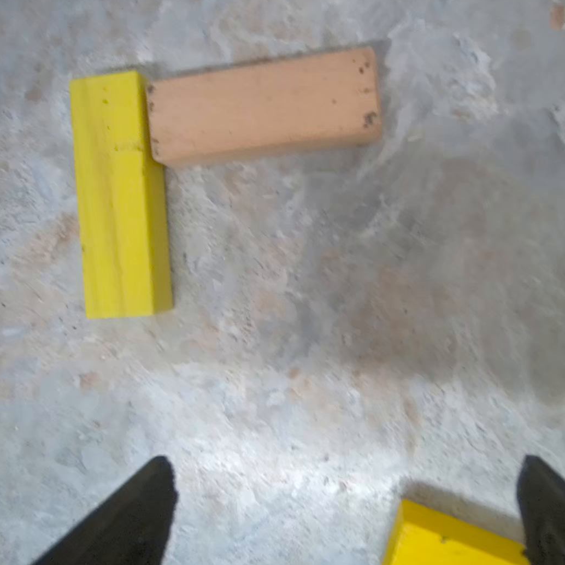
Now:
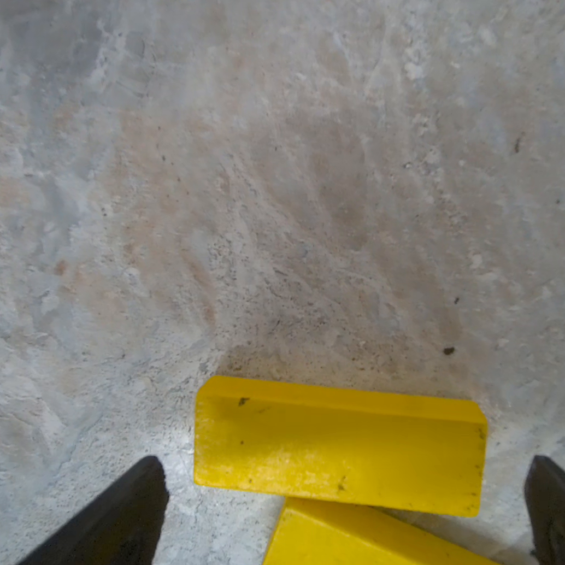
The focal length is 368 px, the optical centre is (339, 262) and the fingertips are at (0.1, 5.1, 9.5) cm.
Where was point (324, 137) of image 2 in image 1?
[544, 331]
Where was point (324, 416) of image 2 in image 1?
out of view
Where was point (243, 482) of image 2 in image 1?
out of view
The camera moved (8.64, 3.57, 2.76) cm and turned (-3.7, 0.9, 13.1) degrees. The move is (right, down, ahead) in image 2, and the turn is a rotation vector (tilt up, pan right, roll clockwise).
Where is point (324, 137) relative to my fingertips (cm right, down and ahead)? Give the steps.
In image 1: (544, 331)
Lens distortion: small
Corrected for the turn = (544, 331) rotated by (3.7, -0.9, -13.1) degrees = (543, 260)
Shift in x = 543 - 324 = 219 px
Pixels from centre = 543 - 339 = 204 px
Depth = (focal length × move right - pixels from centre × move ahead) / shift = (368 × 8.64 - 204 × 2.76) / 219 = (3179.52 - 563.04) / 219 = 2616.48 / 219 = 11.9 cm
Right of the camera ≈ -0.5 cm
Down from the camera ≈ -3.8 cm
Offset = (right, down, depth) - fingertips = (-0.5, -3.8, 11.9) - (0.1, 5.1, 9.5) = (-0.6, -8.9, 2.4) cm
Would the fingertips close on that exact spot? no
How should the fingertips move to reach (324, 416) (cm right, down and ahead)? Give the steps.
In image 1: out of view, so can't triangulate
Depth ≈ 11.5 cm
Right of the camera ≈ -0.5 cm
Down from the camera ≈ 4.5 cm
Offset = (right, down, depth) - fingertips = (-0.5, 4.5, 11.5) - (0.1, 5.1, 9.5) = (-0.6, -0.6, 2.0) cm
Would the fingertips close on that exact spot? no
